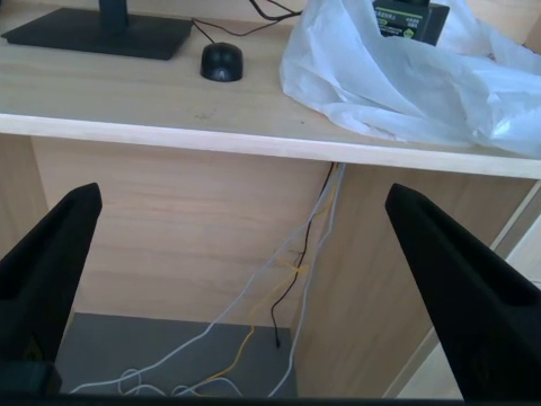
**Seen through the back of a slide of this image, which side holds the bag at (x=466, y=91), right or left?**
Left

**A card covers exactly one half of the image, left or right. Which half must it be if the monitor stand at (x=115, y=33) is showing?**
Right

